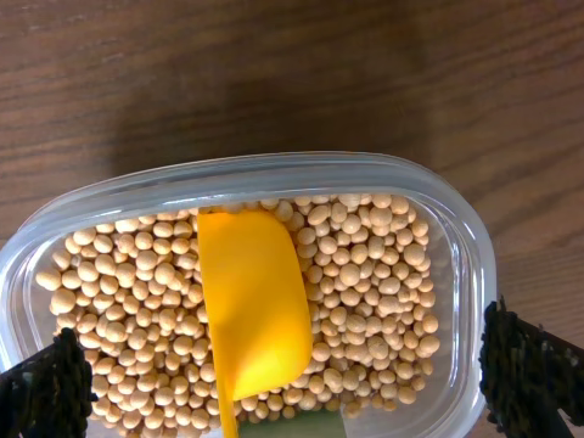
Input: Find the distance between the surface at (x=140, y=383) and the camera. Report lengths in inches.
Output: Maybe 5.7 in.
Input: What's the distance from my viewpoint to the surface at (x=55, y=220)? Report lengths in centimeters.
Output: Looks like 11.5 cm.
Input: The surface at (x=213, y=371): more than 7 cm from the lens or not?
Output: yes
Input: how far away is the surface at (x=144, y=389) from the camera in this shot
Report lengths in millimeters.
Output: Around 146 mm.
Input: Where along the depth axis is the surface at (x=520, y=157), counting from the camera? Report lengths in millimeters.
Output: Around 192 mm.
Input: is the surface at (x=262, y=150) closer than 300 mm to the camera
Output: yes
